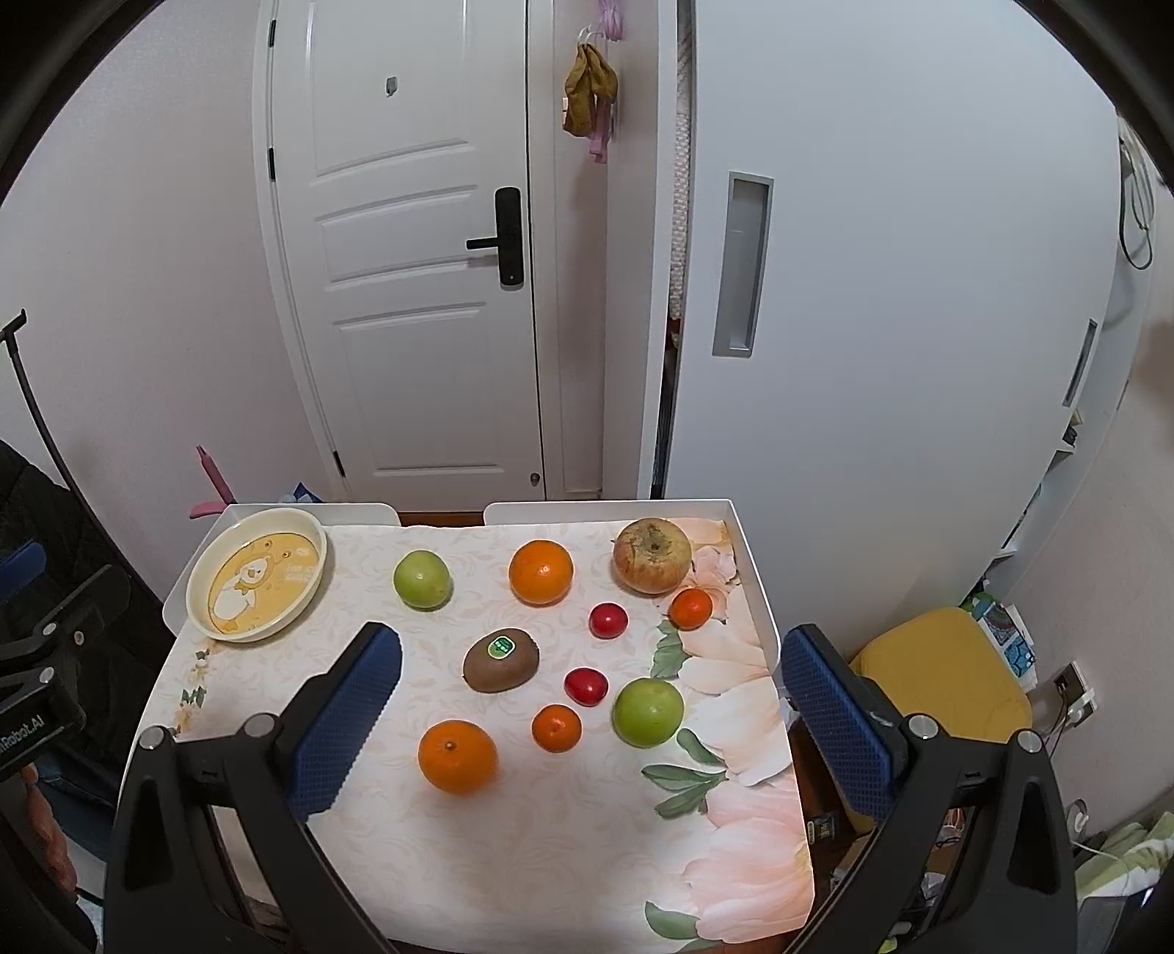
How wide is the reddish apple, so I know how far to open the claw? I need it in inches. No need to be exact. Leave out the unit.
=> 3
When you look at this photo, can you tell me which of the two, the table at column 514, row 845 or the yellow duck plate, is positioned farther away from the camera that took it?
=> yellow duck plate
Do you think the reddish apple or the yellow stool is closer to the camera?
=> reddish apple
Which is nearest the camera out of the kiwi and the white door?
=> kiwi
